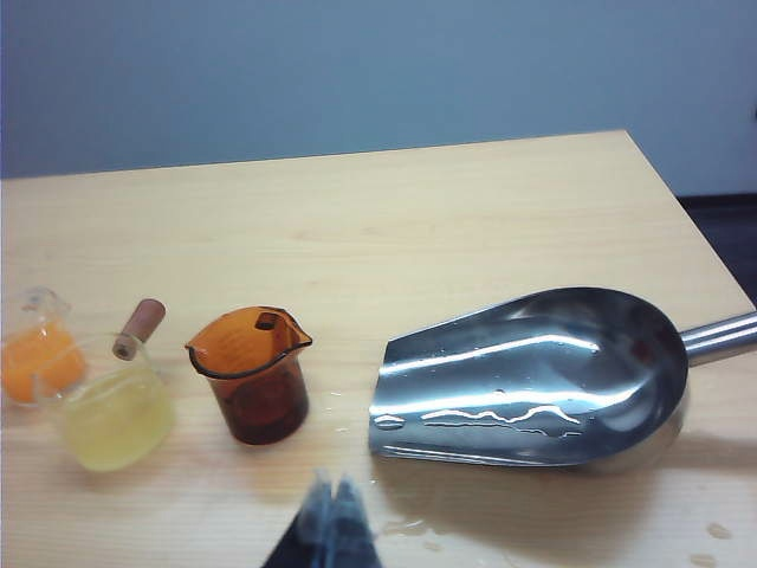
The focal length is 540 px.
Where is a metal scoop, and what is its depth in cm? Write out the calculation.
Location: (532, 379)
Opposite edges: (380, 368), (687, 384)
Span in the image = √((687 - 380)² + (384 - 368)²) = 307 px
True span ≈ 16.1 cm
Distance from the camera = focal length × true span / span in the image = 540 × 16.1 / 307 = 28.3 cm
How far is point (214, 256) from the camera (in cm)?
49.5
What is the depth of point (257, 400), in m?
0.292
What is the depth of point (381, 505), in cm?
27.4
